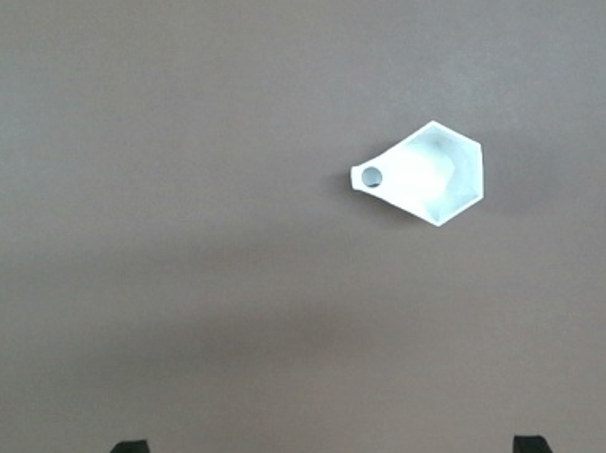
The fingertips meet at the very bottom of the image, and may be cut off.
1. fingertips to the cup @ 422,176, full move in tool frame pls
6.0cm right / 5.8cm up / 41.1cm forward.
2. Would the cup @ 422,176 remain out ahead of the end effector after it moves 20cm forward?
Yes.
